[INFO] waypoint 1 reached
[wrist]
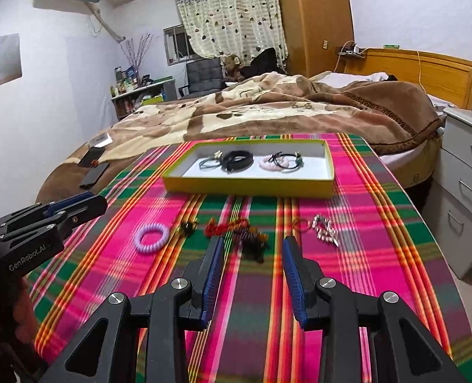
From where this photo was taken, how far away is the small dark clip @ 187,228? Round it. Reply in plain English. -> It's roughly 28 cm from the lens.
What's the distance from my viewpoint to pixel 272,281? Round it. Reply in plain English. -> Roughly 20 cm.
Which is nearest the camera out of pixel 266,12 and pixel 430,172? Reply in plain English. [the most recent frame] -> I'd say pixel 430,172.
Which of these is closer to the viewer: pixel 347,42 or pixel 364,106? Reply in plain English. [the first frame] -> That's pixel 364,106.
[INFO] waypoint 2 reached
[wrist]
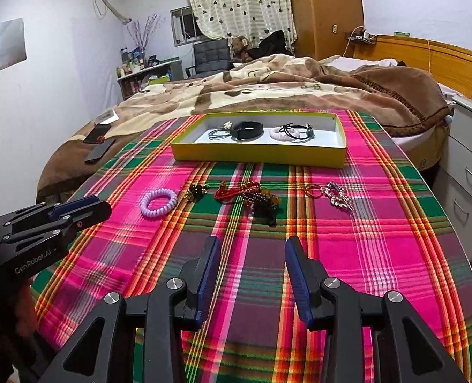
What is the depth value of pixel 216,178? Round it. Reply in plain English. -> The depth is 30 cm.
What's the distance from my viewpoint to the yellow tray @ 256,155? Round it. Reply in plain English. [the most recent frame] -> Roughly 31 cm from the viewpoint.
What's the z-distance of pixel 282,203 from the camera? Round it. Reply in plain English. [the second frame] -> Approximately 24 cm.
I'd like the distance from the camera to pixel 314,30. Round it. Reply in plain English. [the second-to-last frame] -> Looks like 152 cm.
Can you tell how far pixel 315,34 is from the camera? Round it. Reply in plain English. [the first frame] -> It's about 154 cm away.
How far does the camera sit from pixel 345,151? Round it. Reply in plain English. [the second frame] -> It's roughly 26 cm from the lens.
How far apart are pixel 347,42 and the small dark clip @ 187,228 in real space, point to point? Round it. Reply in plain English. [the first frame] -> Straight line: 220 cm.
